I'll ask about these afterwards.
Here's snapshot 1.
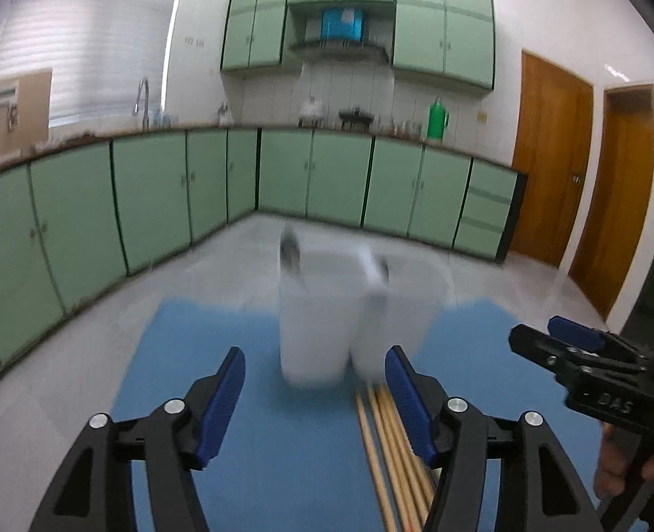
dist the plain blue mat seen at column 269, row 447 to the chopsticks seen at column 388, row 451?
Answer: 0.10 m.
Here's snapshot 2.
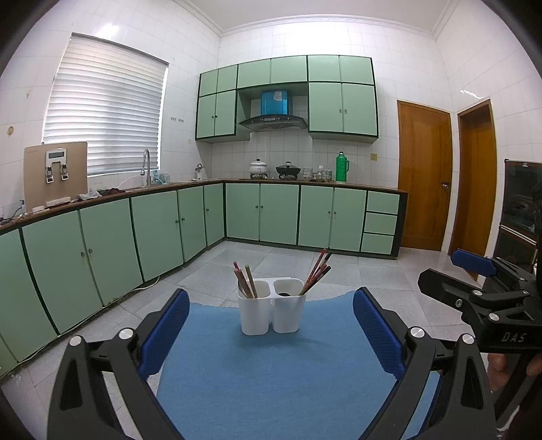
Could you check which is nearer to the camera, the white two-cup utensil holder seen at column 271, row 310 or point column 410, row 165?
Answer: The white two-cup utensil holder seen at column 271, row 310.
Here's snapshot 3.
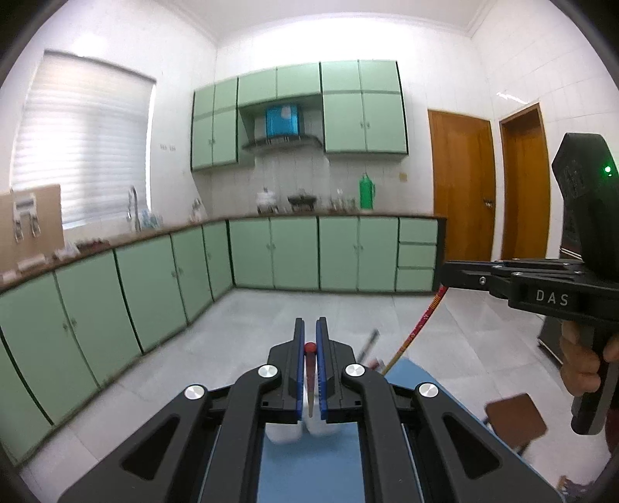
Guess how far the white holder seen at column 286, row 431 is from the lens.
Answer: 0.33 m.
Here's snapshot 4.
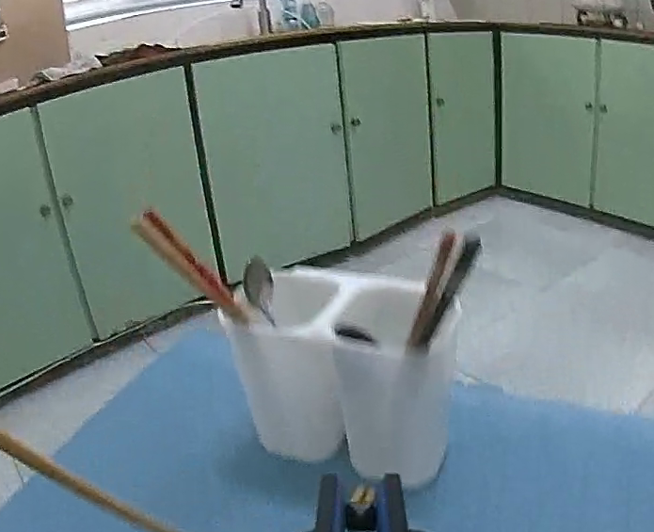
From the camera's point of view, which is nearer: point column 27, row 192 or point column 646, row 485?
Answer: Point column 646, row 485.
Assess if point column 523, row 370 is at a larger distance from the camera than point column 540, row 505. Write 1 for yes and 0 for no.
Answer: 1
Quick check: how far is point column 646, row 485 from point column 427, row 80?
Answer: 1.87 m.
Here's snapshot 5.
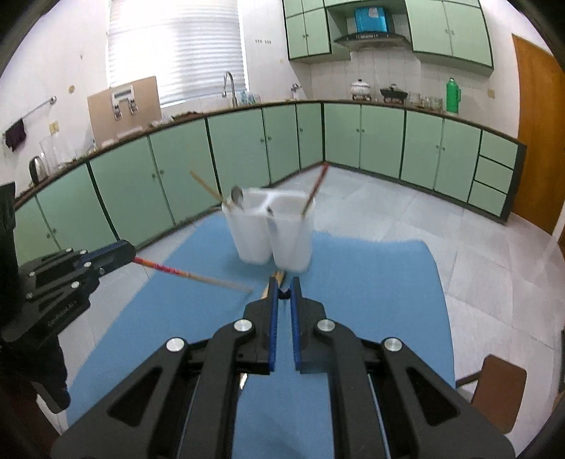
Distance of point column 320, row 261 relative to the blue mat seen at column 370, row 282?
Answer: 0.10 m.
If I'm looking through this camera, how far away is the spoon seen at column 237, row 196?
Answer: 0.38 m.
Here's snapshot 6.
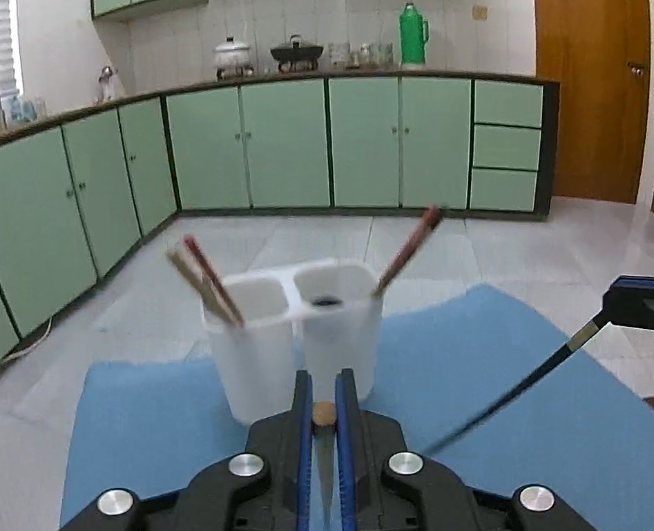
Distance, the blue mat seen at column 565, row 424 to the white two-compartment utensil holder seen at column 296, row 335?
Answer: 0.27 m.
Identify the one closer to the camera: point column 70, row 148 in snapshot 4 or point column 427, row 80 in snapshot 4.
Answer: Point column 70, row 148 in snapshot 4.
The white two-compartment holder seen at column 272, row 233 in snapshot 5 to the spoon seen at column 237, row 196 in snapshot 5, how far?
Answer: 0.10 m.
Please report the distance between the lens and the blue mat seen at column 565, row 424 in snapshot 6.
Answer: 0.34 m.
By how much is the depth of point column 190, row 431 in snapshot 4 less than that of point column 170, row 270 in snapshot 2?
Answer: 1.30 m.
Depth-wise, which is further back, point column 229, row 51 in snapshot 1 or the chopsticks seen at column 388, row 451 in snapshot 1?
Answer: Point column 229, row 51 in snapshot 1.
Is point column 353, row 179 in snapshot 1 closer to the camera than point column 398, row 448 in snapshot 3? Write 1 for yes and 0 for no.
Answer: 0
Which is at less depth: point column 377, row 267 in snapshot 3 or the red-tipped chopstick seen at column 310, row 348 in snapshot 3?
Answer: The red-tipped chopstick seen at column 310, row 348 in snapshot 3.
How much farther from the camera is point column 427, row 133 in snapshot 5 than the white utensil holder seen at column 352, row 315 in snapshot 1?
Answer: 1.19 m.
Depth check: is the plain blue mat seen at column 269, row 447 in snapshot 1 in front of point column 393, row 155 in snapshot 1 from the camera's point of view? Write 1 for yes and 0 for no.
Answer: 1
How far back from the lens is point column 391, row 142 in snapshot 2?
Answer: 2.13 m.
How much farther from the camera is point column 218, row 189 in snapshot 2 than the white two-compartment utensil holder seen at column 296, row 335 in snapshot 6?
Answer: 2.01 m.
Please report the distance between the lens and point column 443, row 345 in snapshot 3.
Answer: 1.32 m.
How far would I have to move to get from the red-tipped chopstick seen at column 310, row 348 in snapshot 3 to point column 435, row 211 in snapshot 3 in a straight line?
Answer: 2.67 m.
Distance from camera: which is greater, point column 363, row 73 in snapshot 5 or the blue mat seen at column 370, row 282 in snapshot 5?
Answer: Point column 363, row 73 in snapshot 5.
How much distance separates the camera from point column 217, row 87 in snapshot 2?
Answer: 2.20 m.
